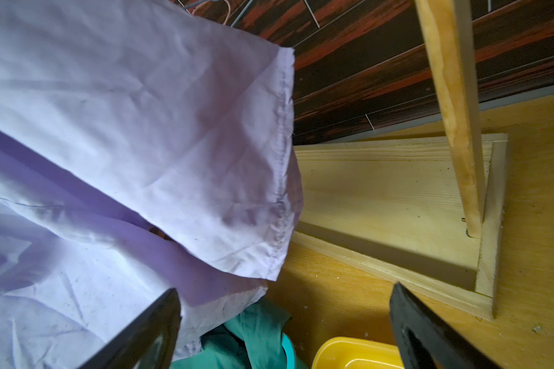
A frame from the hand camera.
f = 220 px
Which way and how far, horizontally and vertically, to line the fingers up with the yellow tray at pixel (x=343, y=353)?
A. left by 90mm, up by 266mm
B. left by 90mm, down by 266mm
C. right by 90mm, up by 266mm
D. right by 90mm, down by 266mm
D
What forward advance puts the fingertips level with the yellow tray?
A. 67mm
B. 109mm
B
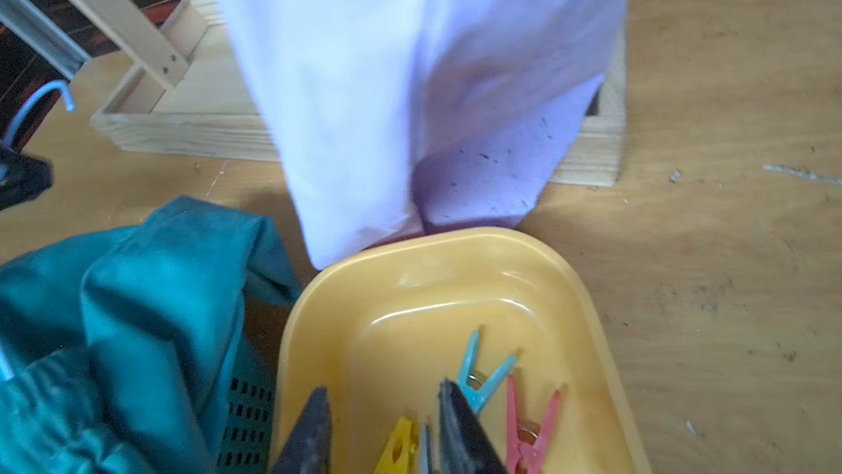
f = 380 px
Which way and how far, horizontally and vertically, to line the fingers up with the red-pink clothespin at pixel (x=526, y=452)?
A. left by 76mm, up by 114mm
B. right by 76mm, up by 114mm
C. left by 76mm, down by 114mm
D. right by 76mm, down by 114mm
D
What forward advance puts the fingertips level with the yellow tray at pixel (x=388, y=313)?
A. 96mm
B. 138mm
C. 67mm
B
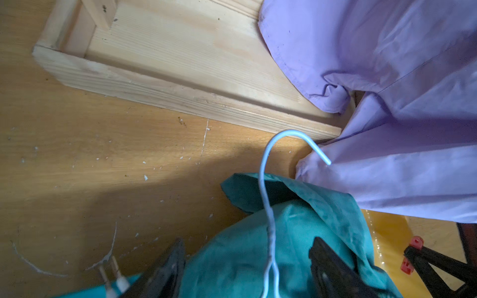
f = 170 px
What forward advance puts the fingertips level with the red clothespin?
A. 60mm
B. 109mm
B
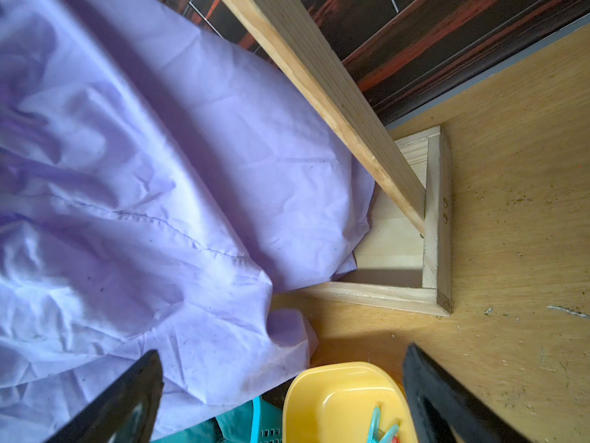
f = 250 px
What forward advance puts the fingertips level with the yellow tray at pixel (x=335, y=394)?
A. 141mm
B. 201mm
A
